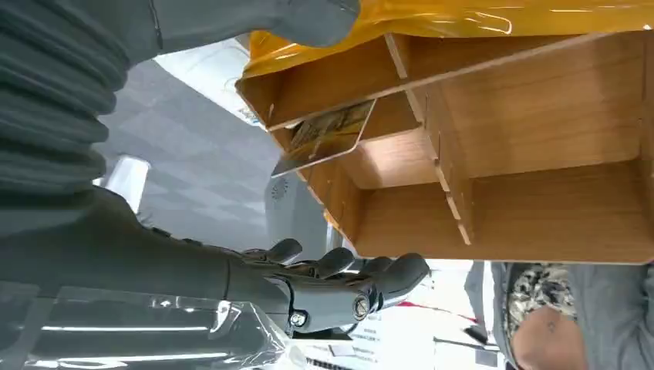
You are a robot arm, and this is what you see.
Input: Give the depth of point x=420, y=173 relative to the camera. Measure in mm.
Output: 270 mm
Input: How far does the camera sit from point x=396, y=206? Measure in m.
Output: 0.28 m
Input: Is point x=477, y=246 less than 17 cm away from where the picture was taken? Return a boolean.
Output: False
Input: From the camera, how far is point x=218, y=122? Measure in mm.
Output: 1965 mm
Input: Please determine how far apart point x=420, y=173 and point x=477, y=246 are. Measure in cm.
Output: 7 cm
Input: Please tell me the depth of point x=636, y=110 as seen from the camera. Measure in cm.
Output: 18 cm
